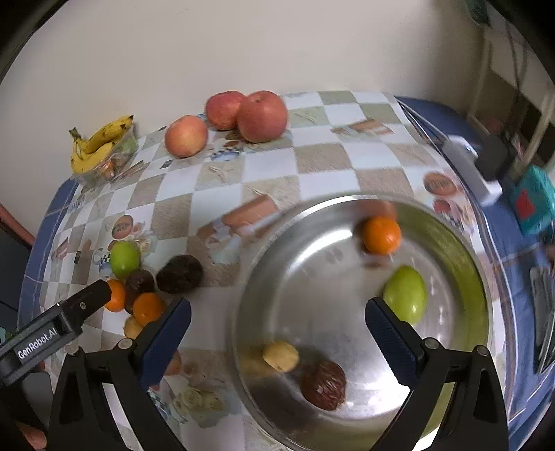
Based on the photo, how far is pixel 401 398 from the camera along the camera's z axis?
0.395 feet

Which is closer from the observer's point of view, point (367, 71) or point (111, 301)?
point (111, 301)

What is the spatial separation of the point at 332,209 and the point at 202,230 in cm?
14.2

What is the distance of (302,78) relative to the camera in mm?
333

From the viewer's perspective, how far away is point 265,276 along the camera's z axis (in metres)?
0.18

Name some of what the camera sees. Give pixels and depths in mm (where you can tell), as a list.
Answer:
- green fruit [406, 294]: 134 mm
- metal bowl [461, 250]
- brown fruit [323, 385]: 119 mm
- yellow fruit [281, 356]: 142 mm
- white adapter [470, 168]

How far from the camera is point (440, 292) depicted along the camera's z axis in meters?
0.16

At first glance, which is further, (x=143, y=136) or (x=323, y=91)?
(x=143, y=136)

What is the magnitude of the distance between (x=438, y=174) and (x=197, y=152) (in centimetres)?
35.9

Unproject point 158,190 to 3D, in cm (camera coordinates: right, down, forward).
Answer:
(-17.5, -7.0, 27.6)

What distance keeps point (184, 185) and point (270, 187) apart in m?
0.12

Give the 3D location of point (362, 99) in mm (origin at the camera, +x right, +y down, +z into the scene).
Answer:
(161, -260, 313)

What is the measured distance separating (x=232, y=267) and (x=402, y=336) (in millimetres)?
166

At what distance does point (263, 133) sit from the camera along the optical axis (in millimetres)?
269

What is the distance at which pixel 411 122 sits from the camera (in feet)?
0.92

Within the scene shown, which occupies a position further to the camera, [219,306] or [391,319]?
[219,306]

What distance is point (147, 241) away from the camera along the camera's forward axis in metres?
0.24

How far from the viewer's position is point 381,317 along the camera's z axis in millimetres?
88
